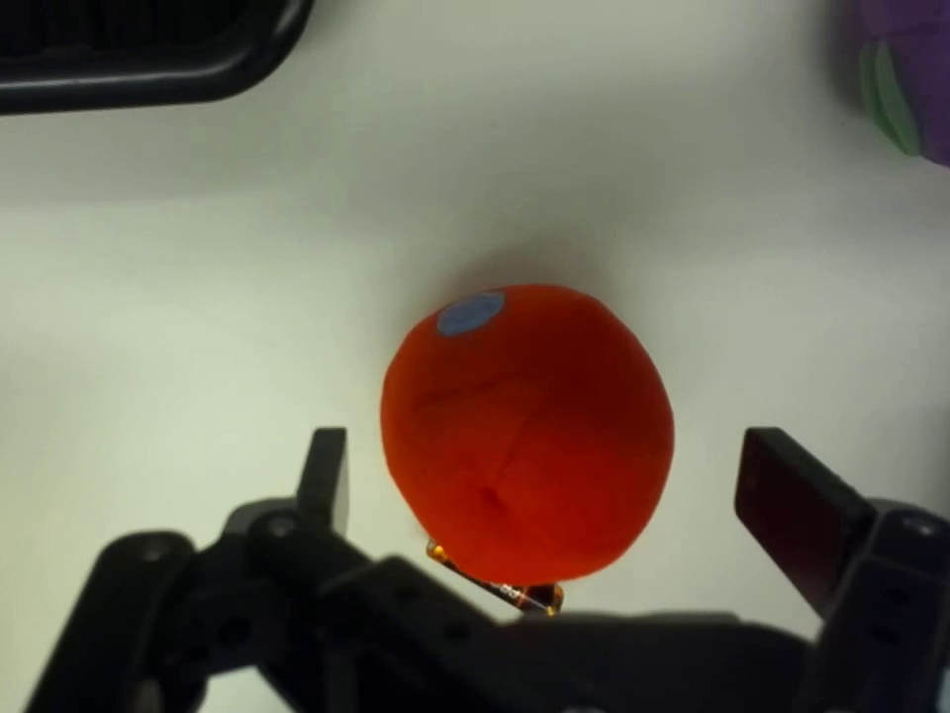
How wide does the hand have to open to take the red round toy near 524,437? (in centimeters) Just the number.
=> 7.4
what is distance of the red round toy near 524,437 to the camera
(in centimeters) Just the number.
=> 16.7
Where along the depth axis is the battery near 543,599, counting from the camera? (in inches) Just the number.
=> 9.9
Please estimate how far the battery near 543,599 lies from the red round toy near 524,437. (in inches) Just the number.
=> 4.3
